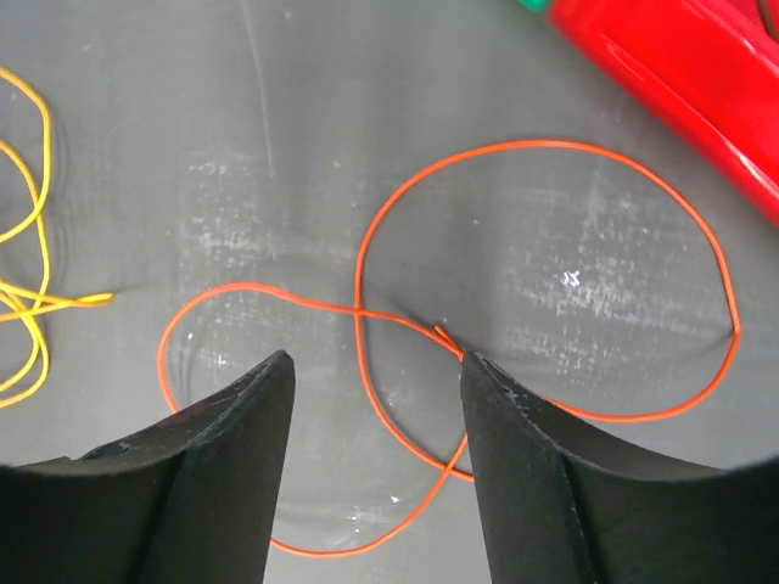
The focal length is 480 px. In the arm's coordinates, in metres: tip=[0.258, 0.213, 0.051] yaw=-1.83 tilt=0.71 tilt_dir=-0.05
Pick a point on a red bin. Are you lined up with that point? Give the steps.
Red bin: at (682, 73)
Going straight down, the gripper lands at: (396, 330)
Error right in the image ≈ 0.079 m
Error up in the image ≈ 0.082 m
Image right, in the arm's axes = (cos(yaw), sin(yaw)) = (cos(-1.83), sin(-1.83)) = (-0.256, -0.967)
Image up, in the arm's axes = (-sin(yaw), cos(yaw)) = (0.967, -0.256)
Move = error right × image right + error up × image up = 0.079 × (-0.256, -0.967) + 0.082 × (0.967, -0.256) = (0.059, -0.097) m
Goal = tip + move = (0.258, 0.213) + (0.059, -0.097) = (0.317, 0.116) m
Length of the move = √(0.059² + (-0.097)²) = 0.114 m
Lined up (within 0.02 m)? 0.114 ≥ 0.02, so no
